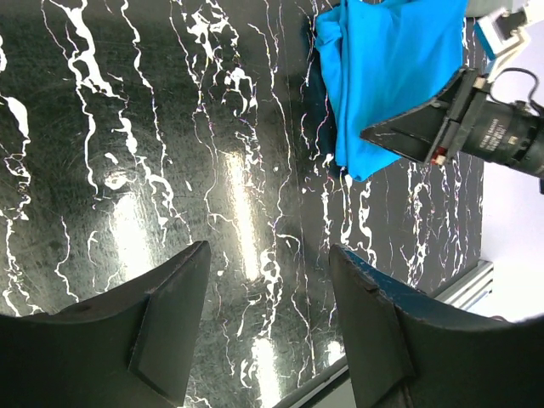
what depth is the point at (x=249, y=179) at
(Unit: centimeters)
34.5

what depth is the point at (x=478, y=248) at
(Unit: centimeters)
72.8

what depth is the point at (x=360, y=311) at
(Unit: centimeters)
10.1

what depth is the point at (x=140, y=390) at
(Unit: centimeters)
7.5

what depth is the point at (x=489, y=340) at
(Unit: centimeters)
4.5

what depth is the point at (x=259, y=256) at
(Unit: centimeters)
36.6

